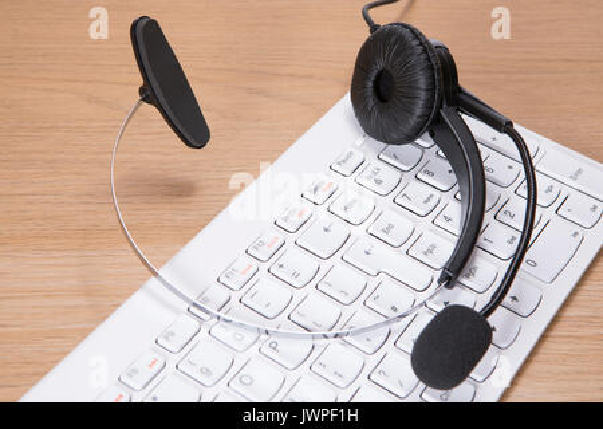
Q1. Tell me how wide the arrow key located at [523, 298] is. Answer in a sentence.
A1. It measures about 0.013 m.

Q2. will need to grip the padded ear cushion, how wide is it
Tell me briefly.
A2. About 0.045 m.

